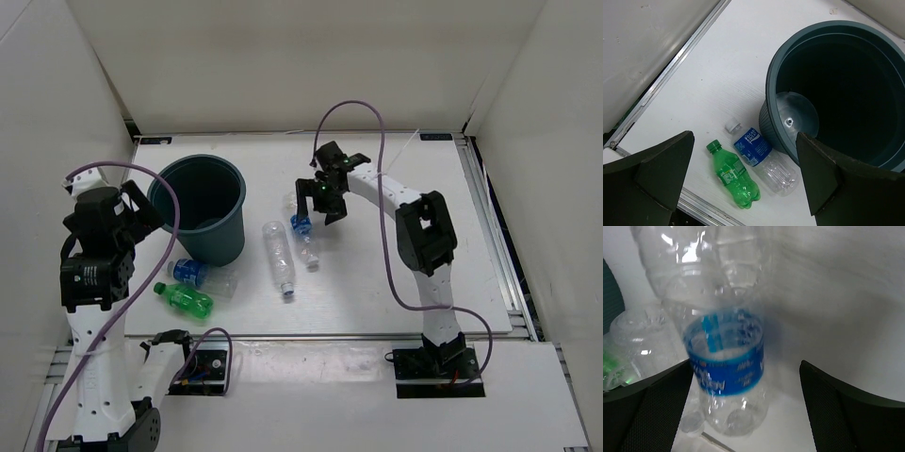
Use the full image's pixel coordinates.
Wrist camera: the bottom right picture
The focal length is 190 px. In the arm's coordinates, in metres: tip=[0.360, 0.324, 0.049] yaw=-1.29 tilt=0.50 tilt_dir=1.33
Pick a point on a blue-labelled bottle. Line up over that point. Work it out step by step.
Blue-labelled bottle: at (728, 369)
Spot straight below the gripper: (746, 362)
Gap right in the image: about 0.005 m, ignoring height (the point only appears left of the landing spot because of the viewpoint)
Gap up in the image: about 0.024 m, ignoring height (the point only appears below the landing spot because of the viewpoint)
Image right, in the arm's axes = (cos(yaw), sin(yaw)) = (cos(-1.29), sin(-1.29)) = (0.277, -0.961)
Image up, in the arm's axes = (-sin(yaw), cos(yaw)) = (0.961, 0.277)
Move = gap right * image right + gap up * image up = 0.005 * (0.277, -0.961) + 0.024 * (0.961, 0.277) = (0.024, 0.002) m
New position = tip + move = (0.360, 0.324) + (0.024, 0.002) = (0.384, 0.326) m
Length of the move = sqrt(0.024^2 + 0.002^2) = 0.024 m
Lined up to begin with (within 0.02 m)? 0.024 >= 0.02, so no
